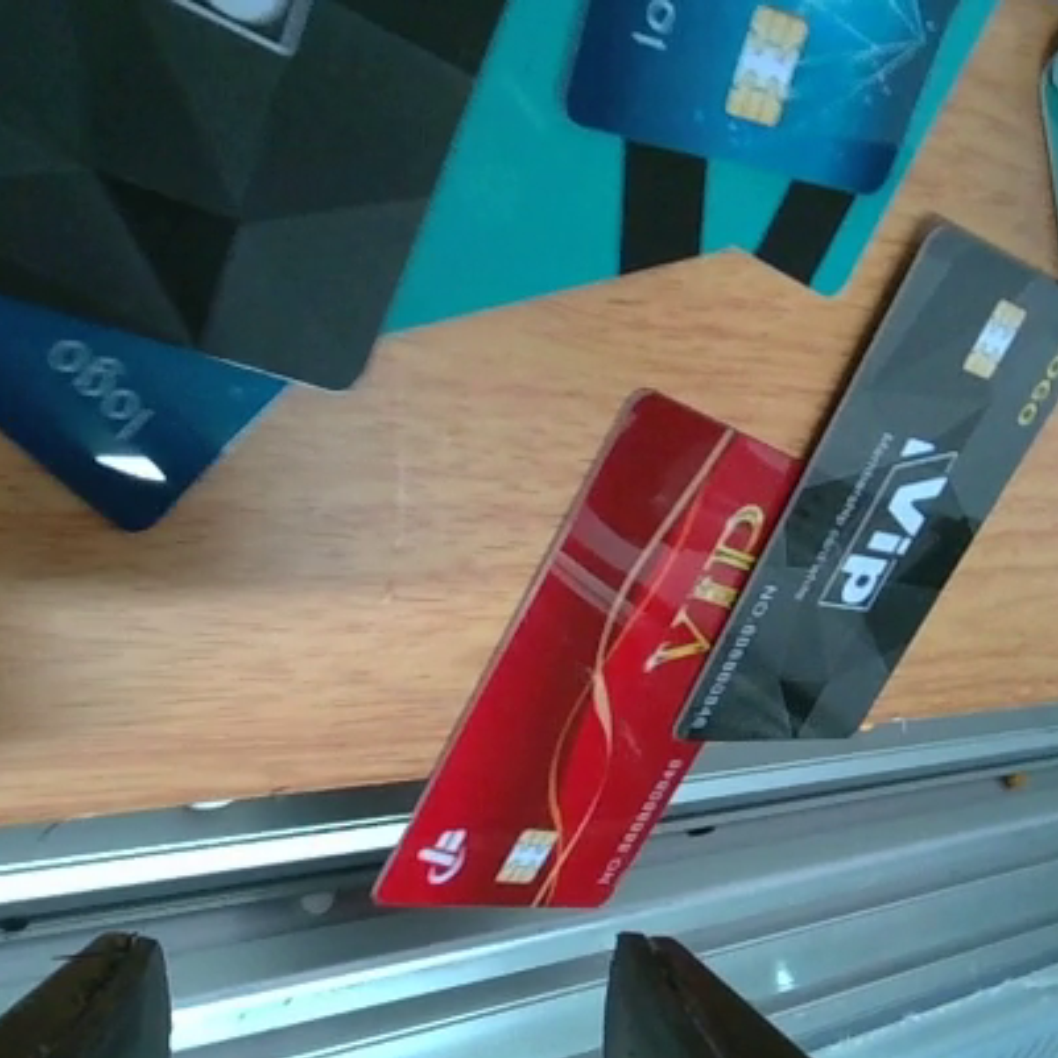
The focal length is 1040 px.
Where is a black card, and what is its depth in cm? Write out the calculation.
Pixel: (977, 349)
Edges: (758, 738), (1024, 264)
Span in pixels = sqrt((1024 - 758)^2 + (738 - 264)^2) = 544 px
Physical span ≈ 8.5 cm
Depth = focal length * physical span / span in pixels = 1040 * 8.5 / 544 = 16.2 cm
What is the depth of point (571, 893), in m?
0.183
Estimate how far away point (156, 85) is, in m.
0.089
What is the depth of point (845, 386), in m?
0.151
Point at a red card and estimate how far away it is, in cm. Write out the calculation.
Pixel: (560, 766)
Edges: (490, 904), (736, 434)
Span in pixels = sqrt((736 - 490)^2 + (904 - 434)^2) = 530 px
Physical span ≈ 8.5 cm
Depth = focal length * physical span / span in pixels = 1040 * 8.5 / 530 = 16.7 cm
